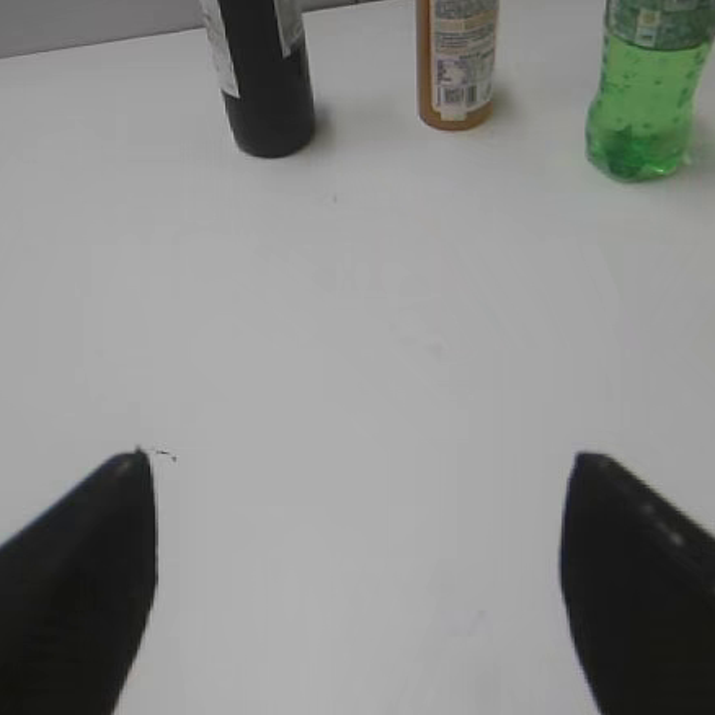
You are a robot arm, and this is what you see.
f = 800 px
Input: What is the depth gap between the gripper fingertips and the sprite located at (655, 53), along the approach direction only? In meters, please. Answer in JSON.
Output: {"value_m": 0.323}
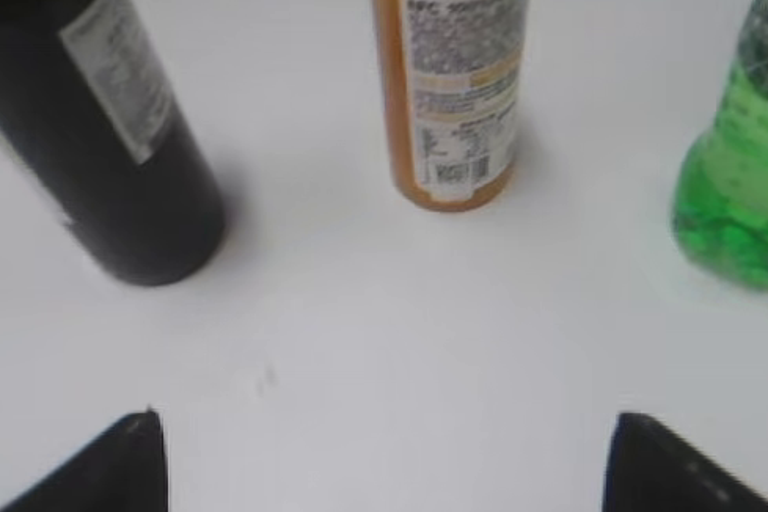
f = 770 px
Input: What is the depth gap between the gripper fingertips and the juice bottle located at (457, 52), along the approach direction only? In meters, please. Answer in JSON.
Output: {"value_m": 0.135}
